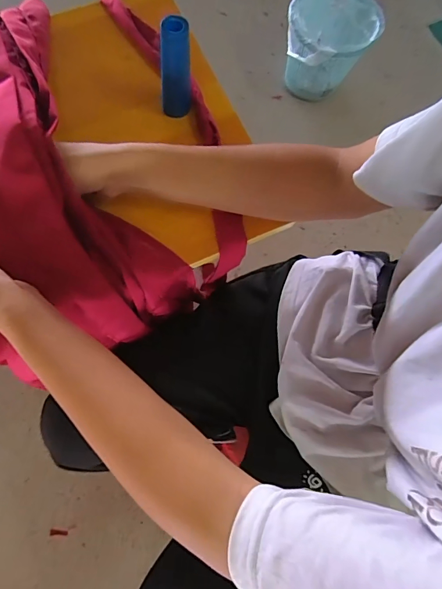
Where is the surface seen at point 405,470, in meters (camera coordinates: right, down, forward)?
(0.149, 0.141, 0.327)

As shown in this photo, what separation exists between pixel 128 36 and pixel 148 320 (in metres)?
0.367

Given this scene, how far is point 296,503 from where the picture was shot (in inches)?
10.45

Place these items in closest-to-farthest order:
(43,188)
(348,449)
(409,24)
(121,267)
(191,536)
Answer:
(191,536) → (43,188) → (121,267) → (348,449) → (409,24)

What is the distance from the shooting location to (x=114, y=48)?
0.466 meters

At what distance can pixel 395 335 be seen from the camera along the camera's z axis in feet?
1.213

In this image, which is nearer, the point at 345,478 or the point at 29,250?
the point at 29,250

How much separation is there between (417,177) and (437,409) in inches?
7.19

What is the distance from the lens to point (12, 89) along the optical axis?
351 millimetres

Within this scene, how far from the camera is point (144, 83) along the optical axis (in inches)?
18.11

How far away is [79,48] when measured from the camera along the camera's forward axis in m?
0.456

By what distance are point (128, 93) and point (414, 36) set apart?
59.90 inches

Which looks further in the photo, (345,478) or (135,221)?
(345,478)

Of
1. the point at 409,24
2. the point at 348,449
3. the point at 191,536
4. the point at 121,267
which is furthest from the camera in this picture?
the point at 409,24

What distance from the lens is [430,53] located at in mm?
1460

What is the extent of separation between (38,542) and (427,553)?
3.503 ft

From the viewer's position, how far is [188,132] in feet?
1.554

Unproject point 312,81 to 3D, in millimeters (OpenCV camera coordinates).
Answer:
(300, -708, 1231)

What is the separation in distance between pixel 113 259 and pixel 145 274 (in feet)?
0.124

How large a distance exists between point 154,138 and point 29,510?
3.336 feet

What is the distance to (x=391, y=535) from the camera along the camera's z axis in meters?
0.251

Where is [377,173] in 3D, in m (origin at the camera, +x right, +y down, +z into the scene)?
(0.134, -0.106, 0.329)

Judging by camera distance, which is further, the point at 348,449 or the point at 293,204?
the point at 348,449
